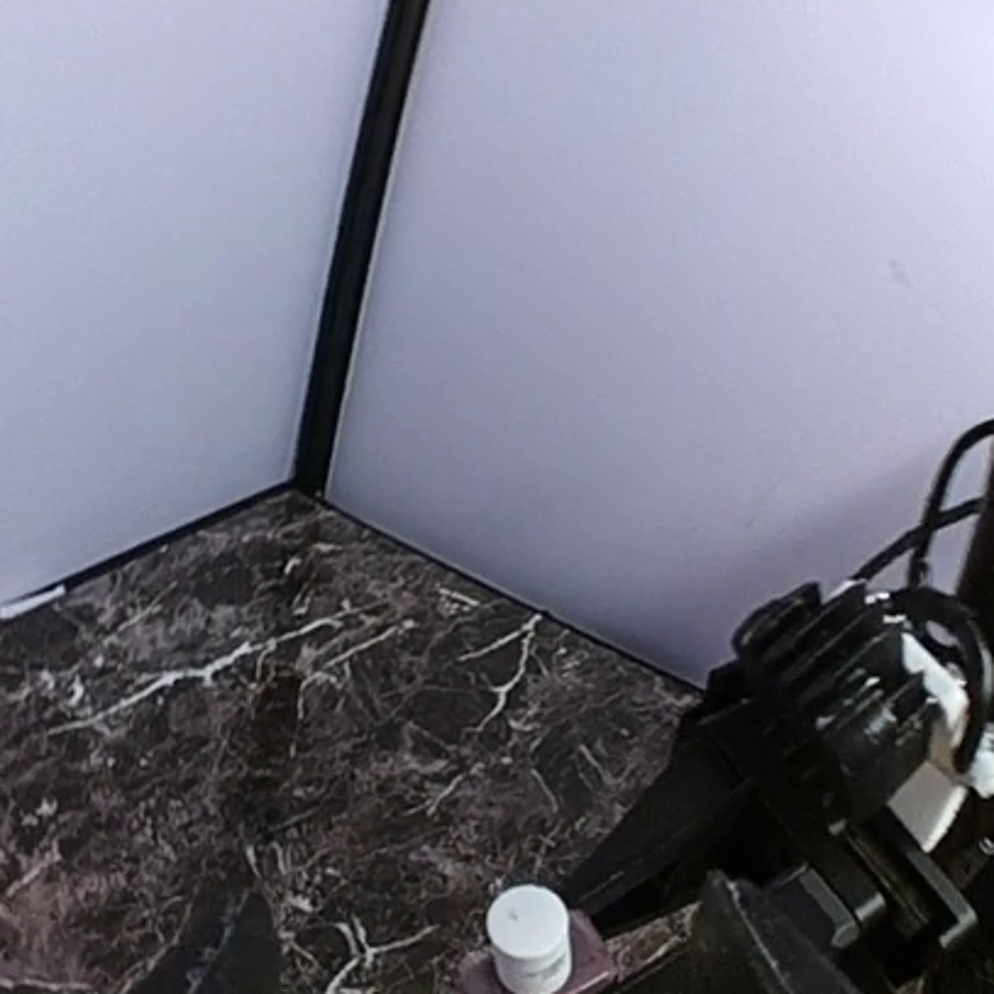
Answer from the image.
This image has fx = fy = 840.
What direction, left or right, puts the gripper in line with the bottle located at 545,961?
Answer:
right
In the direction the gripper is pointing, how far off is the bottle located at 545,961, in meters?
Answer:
0.032
